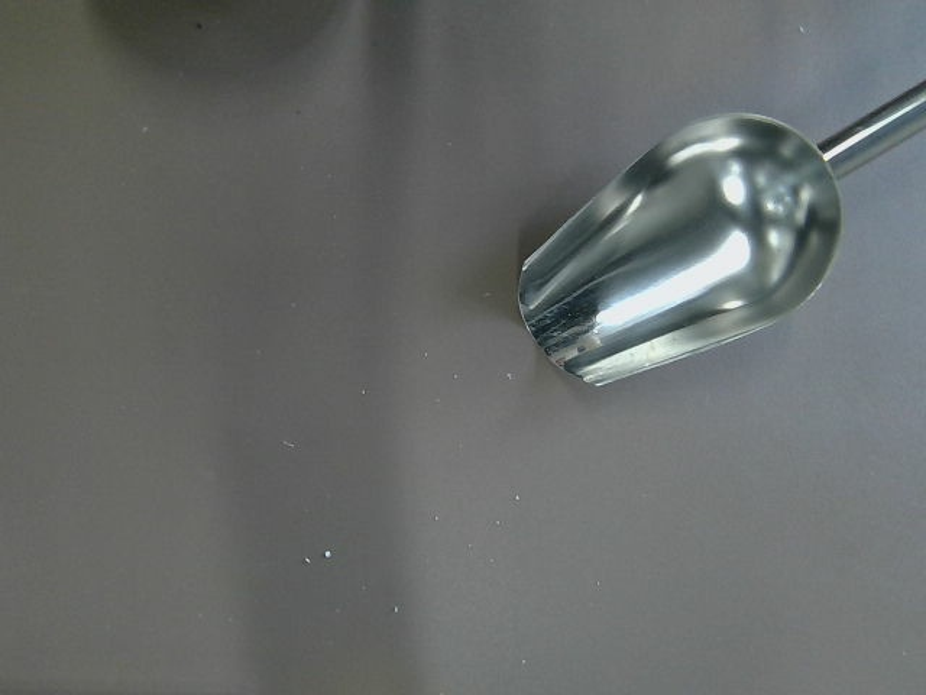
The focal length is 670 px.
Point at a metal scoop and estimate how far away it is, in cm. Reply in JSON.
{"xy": [682, 246], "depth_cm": 31.4}
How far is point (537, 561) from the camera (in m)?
0.346
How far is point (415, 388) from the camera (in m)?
0.342
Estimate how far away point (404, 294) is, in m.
0.339
